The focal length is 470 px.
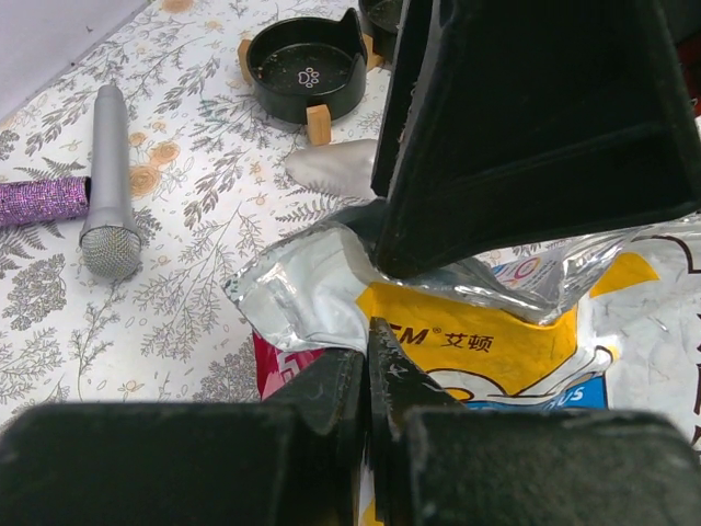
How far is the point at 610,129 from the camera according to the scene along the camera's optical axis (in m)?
0.090

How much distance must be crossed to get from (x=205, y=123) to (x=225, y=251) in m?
0.168

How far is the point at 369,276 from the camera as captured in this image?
131 millimetres

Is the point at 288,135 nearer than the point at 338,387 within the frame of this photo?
No

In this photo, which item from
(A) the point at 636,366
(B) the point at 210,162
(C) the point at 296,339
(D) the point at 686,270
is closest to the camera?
(C) the point at 296,339

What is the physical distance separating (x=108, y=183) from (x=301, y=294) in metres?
0.399

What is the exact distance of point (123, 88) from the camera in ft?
1.819

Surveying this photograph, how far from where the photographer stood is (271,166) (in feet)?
1.635

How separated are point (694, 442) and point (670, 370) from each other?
33 millimetres

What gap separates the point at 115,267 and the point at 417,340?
346mm

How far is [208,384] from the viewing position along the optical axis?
39.0 cm

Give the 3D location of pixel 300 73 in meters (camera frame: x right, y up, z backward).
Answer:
(-0.055, 0.210, -0.529)

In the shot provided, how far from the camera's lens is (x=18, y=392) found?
1.273ft

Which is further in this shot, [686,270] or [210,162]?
[210,162]

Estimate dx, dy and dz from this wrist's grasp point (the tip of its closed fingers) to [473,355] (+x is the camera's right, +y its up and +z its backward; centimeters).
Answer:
(3.5, -1.0, -0.3)

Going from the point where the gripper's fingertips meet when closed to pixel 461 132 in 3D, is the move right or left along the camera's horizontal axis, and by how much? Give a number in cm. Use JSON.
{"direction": "right", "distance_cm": 1.8}

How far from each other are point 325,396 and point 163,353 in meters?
0.358

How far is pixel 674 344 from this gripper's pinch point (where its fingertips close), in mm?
137

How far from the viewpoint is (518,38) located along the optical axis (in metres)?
0.084

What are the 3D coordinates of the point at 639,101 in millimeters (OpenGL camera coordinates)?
(54, 30, -85)

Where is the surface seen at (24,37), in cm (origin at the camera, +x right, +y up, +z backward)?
(-36.0, 24.9, -53.7)

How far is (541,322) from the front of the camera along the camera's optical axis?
14.5 centimetres

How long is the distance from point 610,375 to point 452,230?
0.130m

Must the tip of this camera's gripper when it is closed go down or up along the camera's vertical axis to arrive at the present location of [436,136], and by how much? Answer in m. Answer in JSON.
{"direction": "up", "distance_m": 0.047}

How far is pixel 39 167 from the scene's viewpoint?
1.640 ft

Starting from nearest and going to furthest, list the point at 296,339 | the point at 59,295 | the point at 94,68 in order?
the point at 296,339, the point at 59,295, the point at 94,68

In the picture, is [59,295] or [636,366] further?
[59,295]
